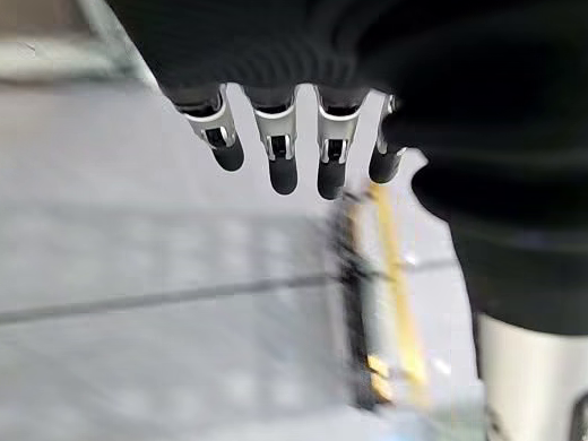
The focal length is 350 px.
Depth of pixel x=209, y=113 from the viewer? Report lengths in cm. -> 13.3 cm.
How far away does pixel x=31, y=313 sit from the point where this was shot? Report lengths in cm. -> 44.6 cm.
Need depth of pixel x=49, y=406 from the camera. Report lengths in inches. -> 15.9 in.
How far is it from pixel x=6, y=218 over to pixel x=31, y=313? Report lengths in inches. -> 5.6 in.
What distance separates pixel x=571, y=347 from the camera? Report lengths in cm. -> 6.2 cm.
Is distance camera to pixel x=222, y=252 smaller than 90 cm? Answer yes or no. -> Yes.
